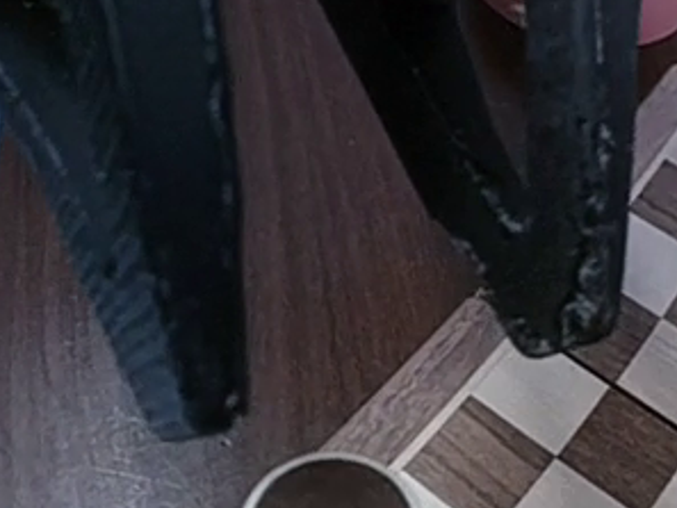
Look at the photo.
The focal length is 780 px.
Seen from the camera, the spot at x=436, y=199 lies at a depth of 10.0 cm.
In this image, the depth of the spot at x=14, y=212 is roughly 30.0 cm.
The spot at x=58, y=456 is at a depth of 23.9 cm.
From the lens, the spot at x=669, y=306 is about 22.8 cm away.
